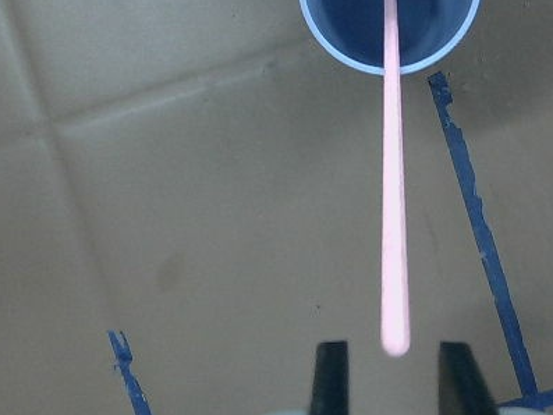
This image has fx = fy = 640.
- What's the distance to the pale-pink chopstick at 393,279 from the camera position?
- That's 155 mm.
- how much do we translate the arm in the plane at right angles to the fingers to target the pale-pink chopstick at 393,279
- About 0 mm to the left and 28 mm up.
